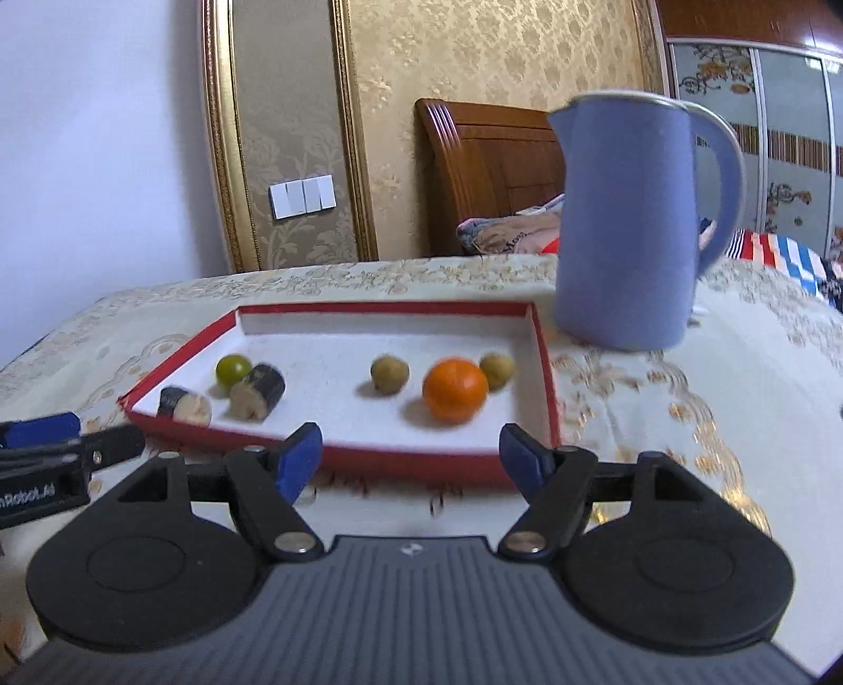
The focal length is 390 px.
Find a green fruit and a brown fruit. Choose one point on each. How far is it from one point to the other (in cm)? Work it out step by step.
Green fruit: at (233, 369), depth ~ 30.9 cm
Brown fruit: at (390, 374), depth ~ 29.3 cm
Difference in the image plane ~ 13.4 cm
Depth difference = 30.9 - 29.3 = 1.6 cm
Total distance = sqrt(difference in the image plane**2 + depth difference**2) = sqrt(13.4**2 + 1.6**2) = 13.5 cm
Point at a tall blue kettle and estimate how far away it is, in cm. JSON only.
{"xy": [632, 222], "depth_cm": 29.0}
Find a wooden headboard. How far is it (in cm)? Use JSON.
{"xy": [490, 169], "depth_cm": 124.4}
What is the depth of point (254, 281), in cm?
62.6
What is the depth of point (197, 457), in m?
0.250
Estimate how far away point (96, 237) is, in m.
0.747
